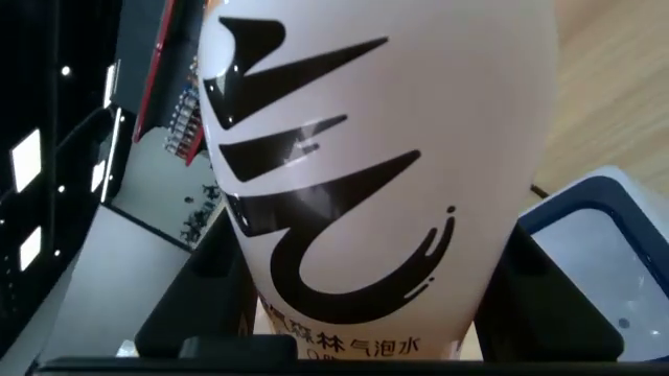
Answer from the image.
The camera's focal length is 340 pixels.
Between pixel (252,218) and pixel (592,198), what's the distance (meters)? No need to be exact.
Roughly 0.17 m.
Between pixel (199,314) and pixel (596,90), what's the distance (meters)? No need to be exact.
Roughly 0.32 m.
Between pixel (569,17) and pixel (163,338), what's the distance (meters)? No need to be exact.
Roughly 0.41 m.
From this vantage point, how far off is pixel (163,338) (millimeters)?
Roughly 67 mm.
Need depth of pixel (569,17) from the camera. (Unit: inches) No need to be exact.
Roughly 13 in.
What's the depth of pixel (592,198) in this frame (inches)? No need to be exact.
Roughly 6 in.
